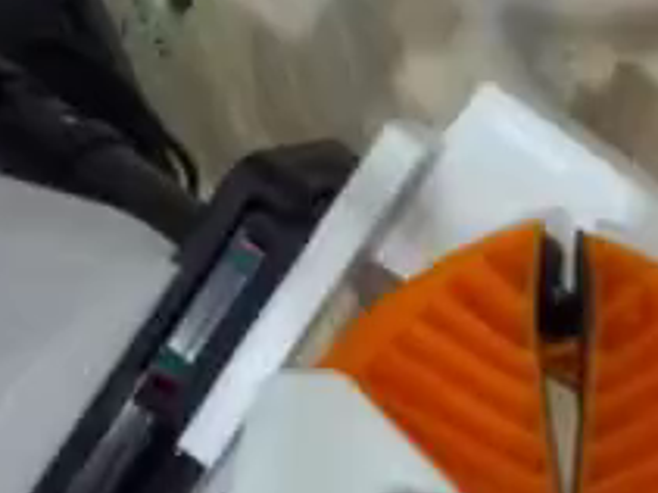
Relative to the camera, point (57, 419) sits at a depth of 20.4 cm.
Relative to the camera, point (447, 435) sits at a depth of 13.3 cm.
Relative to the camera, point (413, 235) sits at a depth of 20.4 cm.
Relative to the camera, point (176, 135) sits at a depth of 42.4 cm.
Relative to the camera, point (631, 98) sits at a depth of 36.4 cm.
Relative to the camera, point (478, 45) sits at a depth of 37.9 cm.
